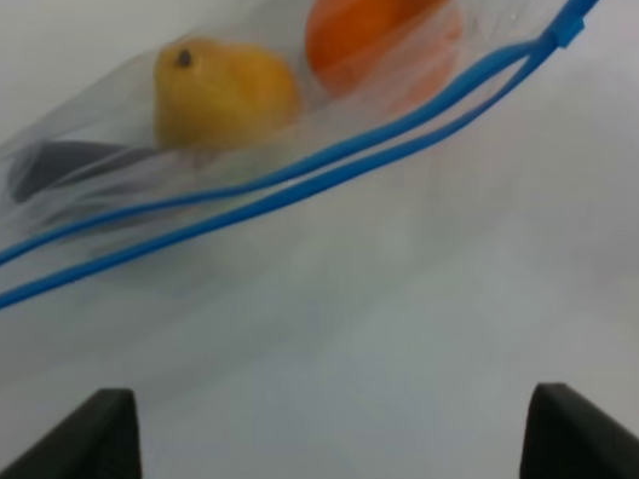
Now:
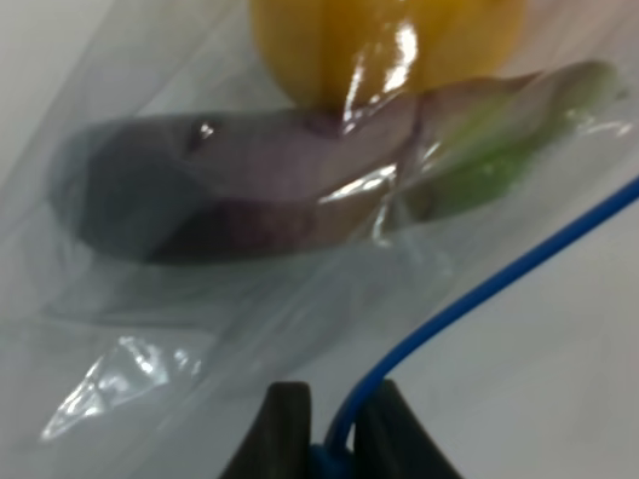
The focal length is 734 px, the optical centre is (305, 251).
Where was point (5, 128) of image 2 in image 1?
out of view
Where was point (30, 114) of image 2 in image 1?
[13, 138]
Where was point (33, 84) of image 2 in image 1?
[20, 123]
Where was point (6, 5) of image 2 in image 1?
[17, 78]
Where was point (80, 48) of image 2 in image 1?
[53, 112]
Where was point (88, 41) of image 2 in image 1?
[59, 110]
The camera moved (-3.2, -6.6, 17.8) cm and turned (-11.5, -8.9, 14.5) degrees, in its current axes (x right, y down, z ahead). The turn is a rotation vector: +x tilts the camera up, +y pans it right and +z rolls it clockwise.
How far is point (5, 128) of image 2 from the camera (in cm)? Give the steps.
Match in image 1: out of view, so can't triangulate
Estimated depth ≈ 23.7 cm
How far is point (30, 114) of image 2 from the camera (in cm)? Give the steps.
Match in image 1: (13, 138)
Lens distortion: small
With the camera's turn undone = (13, 138) rotated by (11.5, 8.9, -14.5) degrees = (92, 55)
Shift in x = 92 - 30 = 62 px
Pixels from centre = 92 - 305 = -213 px
Depth = (focal length * move right - pixels from centre * move ahead) / shift = (734 * (-3.2) - (-213) * 17.8) / 62 = (-2348.8 - (-3791.4)) / 62 = 1442.6 / 62 = 23.3 cm
